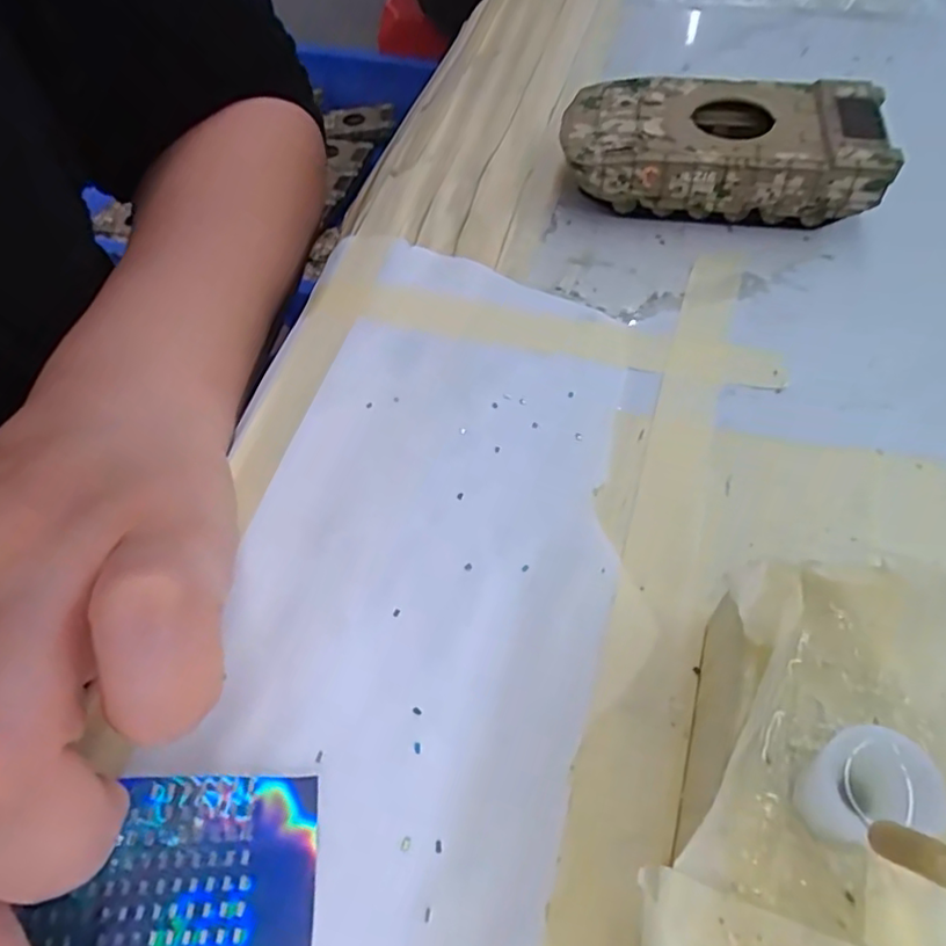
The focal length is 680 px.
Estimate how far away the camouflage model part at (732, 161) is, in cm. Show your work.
Endpoints: (561, 148), (903, 155)
Actual size ~ 11.3 cm
Size in the image = sqrt((903 - 561)**2 + (155 - 148)**2) = 342 px
Depth = focal length * actual size / size in the image = 680 * 11.3 / 342 = 22.5 cm
